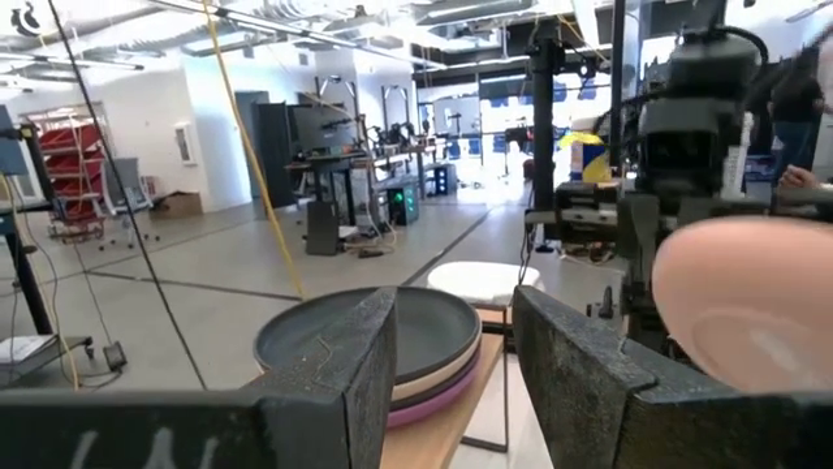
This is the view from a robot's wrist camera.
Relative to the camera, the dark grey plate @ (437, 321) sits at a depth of 16 inches.
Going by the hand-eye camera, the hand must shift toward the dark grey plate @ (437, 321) down.
